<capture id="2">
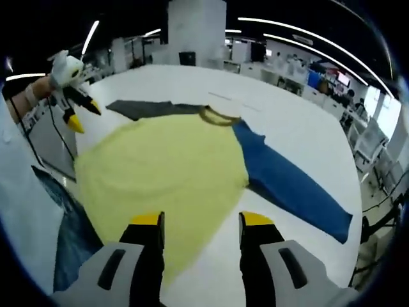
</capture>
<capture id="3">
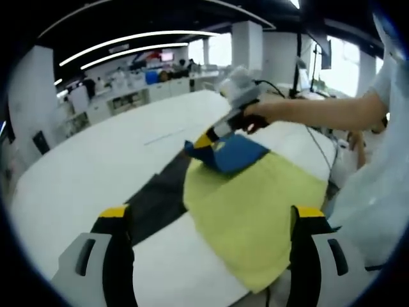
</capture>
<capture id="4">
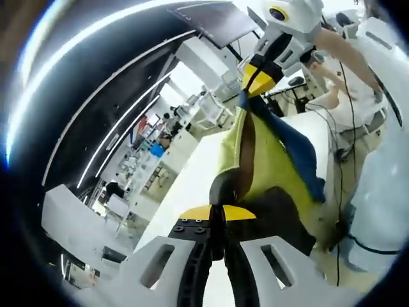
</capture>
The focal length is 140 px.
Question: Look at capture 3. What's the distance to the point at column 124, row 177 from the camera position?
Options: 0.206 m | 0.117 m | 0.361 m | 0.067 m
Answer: 0.361 m

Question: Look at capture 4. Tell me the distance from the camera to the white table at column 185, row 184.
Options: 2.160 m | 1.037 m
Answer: 1.037 m

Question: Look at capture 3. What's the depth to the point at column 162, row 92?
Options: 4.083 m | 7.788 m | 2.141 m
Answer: 2.141 m

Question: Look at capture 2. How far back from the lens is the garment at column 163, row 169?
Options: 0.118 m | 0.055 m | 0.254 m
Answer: 0.254 m

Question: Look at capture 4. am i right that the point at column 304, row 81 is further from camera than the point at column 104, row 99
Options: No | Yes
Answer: No

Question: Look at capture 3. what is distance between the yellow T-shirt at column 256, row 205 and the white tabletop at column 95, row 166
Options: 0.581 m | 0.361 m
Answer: 0.581 m

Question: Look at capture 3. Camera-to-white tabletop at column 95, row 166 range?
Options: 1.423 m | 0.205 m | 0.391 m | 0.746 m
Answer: 0.391 m

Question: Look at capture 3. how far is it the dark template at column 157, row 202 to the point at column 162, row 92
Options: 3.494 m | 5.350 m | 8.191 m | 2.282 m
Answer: 2.282 m

